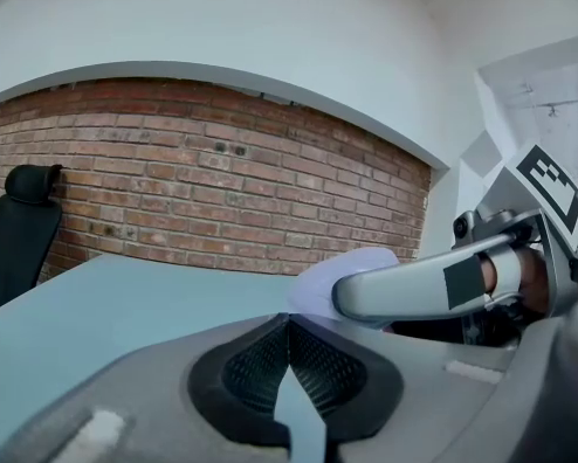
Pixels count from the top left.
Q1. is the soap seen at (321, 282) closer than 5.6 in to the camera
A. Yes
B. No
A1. A

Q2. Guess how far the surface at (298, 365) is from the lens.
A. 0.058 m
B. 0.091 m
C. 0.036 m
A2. B

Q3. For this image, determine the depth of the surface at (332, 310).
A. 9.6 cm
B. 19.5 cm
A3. A

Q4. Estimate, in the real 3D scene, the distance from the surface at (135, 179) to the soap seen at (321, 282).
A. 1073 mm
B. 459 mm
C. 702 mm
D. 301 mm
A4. C

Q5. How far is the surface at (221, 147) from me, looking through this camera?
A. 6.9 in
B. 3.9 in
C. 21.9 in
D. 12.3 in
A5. C

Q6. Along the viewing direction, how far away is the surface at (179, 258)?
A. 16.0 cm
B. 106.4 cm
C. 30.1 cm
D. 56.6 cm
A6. D

